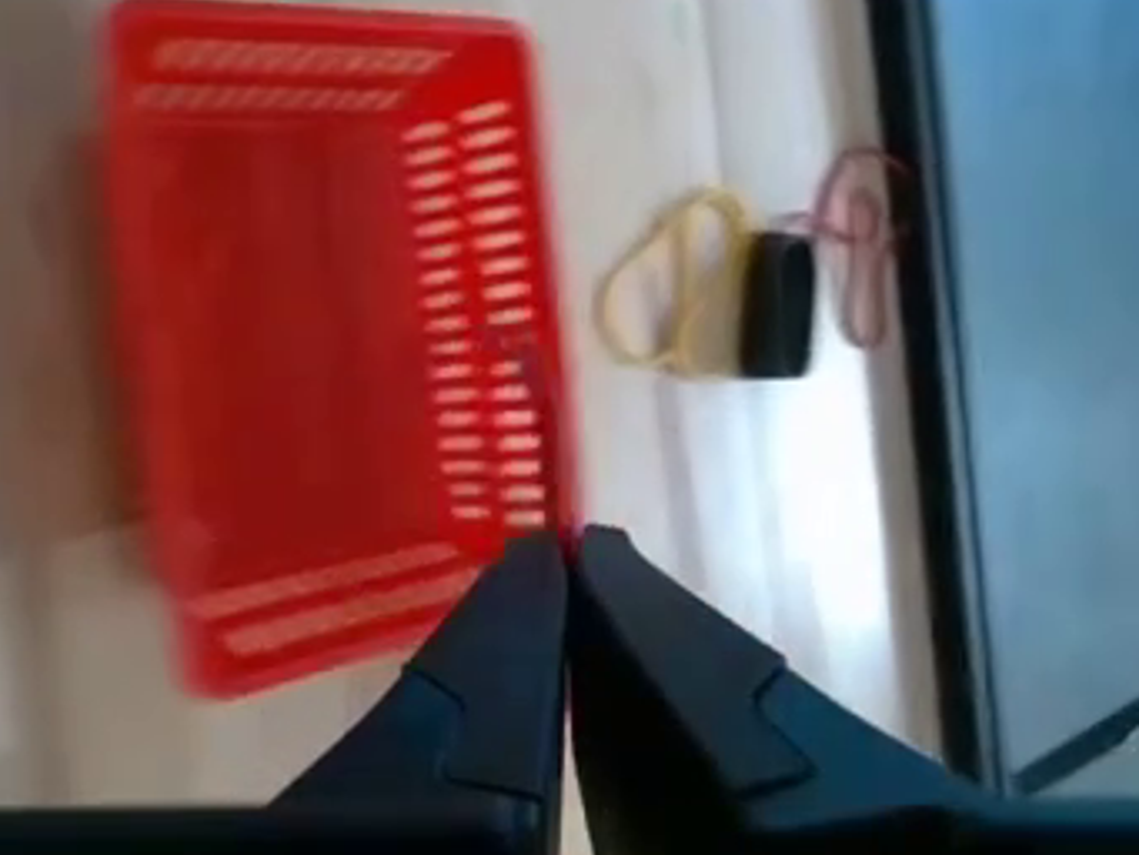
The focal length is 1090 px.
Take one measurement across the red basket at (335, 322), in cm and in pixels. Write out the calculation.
Actual span ≈ 15.1 cm
Edge pixels: (300, 8), (367, 655)
Span in pixels = √((367 − 300)² + (655 − 8)²) = 650 px
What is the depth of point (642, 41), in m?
0.381
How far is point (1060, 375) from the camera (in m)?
2.096
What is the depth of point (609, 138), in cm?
37.3
